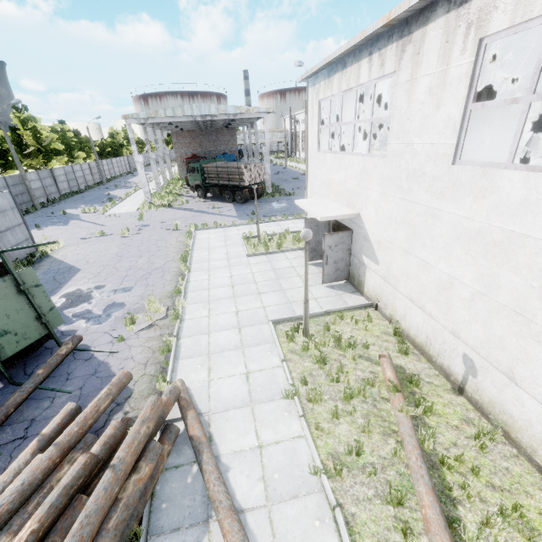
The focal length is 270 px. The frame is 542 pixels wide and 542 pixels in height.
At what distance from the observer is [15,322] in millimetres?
7629

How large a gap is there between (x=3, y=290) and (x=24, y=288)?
17.2 inches

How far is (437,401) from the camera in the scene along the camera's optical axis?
621 cm

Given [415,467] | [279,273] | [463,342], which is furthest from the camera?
[279,273]

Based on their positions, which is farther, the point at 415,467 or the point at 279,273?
the point at 279,273

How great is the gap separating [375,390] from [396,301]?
294 centimetres

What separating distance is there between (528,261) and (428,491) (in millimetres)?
4141

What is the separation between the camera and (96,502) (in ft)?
13.1

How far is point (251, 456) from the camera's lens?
5.32 m

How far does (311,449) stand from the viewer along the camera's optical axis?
5355 mm

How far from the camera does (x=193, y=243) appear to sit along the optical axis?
16953 mm

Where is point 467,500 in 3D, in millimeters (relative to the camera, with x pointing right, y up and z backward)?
(3289, -3844, -4547)

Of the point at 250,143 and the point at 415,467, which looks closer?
the point at 415,467

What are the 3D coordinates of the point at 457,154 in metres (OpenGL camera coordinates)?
(3.87, 2.41, -5.61)

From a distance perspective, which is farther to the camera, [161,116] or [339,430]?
[161,116]

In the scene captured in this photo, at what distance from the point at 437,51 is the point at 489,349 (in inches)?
246

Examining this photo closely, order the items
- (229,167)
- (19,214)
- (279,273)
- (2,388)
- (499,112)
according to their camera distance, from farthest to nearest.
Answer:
(229,167) > (19,214) > (499,112) > (279,273) > (2,388)

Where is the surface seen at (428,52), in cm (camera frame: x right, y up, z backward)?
(343, 476, -591)

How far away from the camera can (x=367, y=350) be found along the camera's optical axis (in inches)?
307

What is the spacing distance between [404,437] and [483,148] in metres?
17.7

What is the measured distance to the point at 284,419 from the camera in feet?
19.8

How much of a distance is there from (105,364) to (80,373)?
63 centimetres

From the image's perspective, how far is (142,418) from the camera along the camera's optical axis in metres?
5.09
